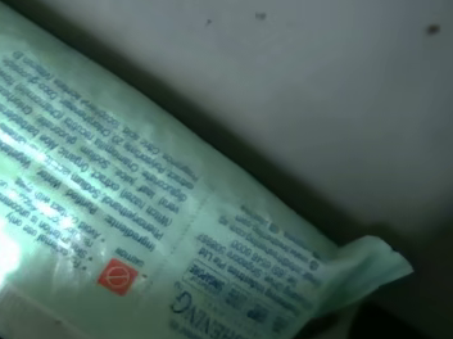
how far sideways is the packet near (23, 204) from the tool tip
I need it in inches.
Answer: 1.0 left
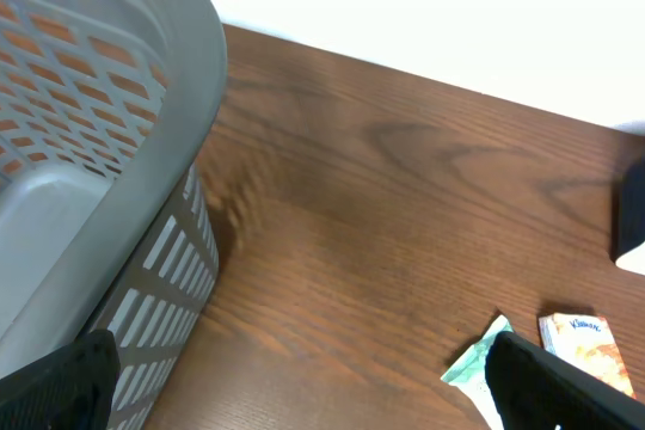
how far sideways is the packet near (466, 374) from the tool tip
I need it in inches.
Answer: 6.1 right
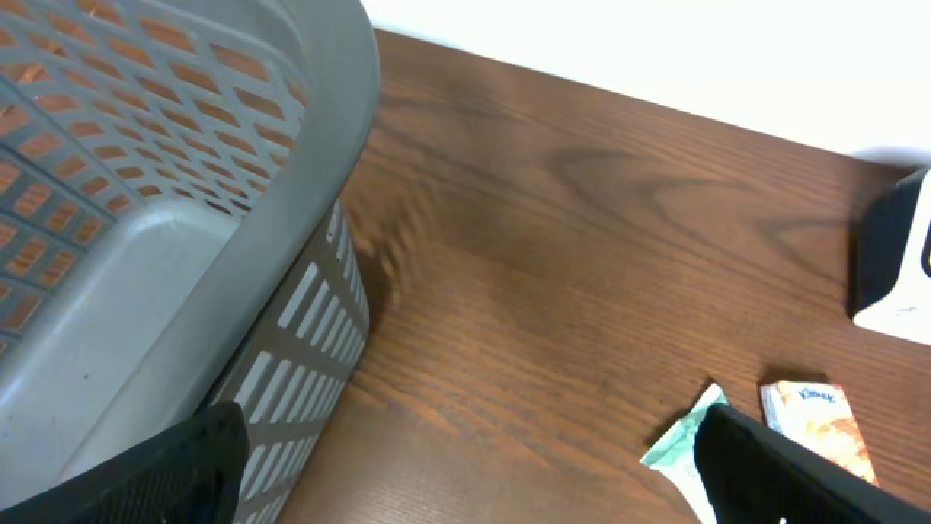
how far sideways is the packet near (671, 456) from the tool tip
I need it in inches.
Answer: 6.1 right
